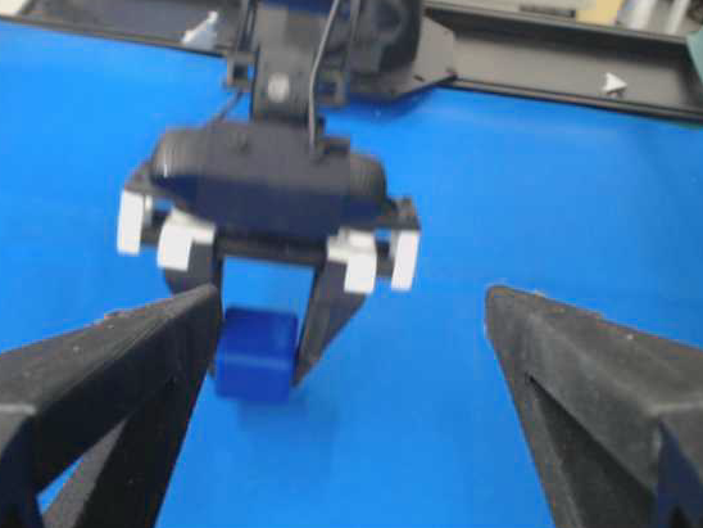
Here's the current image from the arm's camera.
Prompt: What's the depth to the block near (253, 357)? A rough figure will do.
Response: Roughly 404 millimetres.

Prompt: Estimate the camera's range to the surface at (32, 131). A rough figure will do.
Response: Roughly 634 millimetres.

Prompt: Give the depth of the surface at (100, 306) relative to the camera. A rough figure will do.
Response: Roughly 514 millimetres.

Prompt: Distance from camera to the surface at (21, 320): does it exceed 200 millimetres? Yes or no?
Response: Yes.

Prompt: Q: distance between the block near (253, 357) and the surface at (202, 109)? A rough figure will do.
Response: Roughly 351 millimetres.

